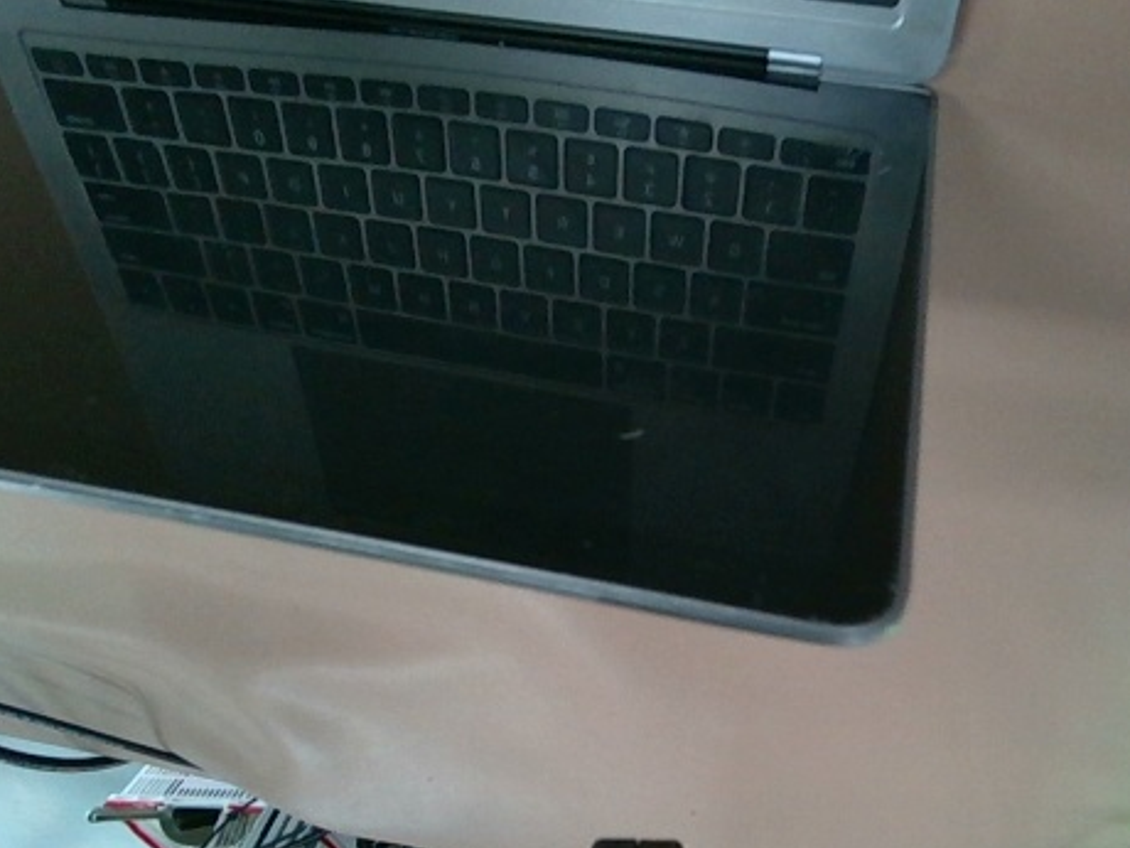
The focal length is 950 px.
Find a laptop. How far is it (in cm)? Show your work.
Location: (507, 271)
Edges: (62, 226), (920, 302)
Size in pixels = √((920 - 62)² + (302 - 226)²) = 861 px
Physical size ≈ 17.1 cm
Depth = focal length · physical size / size in pixels = 950 · 17.1 / 861 = 18.9 cm
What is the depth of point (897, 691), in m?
0.462
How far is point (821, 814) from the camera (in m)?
0.555
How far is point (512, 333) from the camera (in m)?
0.168
